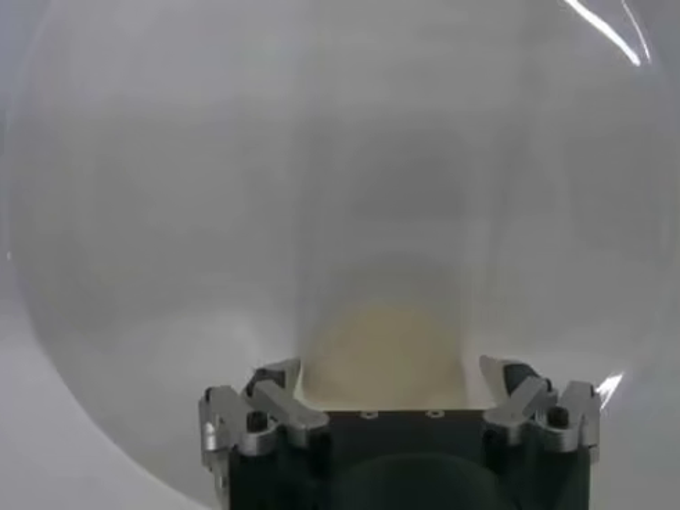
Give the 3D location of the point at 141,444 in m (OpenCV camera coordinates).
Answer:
(-0.096, 0.092, 0.227)

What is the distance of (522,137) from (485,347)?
11.0 cm

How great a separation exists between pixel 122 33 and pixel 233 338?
14.6cm

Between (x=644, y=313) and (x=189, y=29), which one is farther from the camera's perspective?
(x=644, y=313)

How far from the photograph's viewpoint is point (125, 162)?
0.22 m

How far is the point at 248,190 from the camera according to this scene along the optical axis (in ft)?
0.74

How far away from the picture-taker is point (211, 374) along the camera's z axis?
0.754ft

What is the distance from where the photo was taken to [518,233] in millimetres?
232

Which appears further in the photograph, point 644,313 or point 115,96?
point 644,313

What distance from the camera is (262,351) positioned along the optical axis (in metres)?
0.23

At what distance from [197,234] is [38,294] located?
0.07m

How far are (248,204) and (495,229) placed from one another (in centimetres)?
12.5

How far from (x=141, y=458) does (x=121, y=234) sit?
0.11 meters

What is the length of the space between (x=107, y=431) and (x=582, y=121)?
28.3 centimetres

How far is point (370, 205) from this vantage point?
22.9cm

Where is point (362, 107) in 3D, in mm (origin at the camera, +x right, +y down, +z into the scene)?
(11, -72, 225)

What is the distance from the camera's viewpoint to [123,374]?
22.4 centimetres

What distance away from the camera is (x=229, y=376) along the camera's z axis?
230mm

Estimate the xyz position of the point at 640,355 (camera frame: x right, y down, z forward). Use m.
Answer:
(0.167, 0.056, 0.240)

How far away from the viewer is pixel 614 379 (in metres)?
0.24
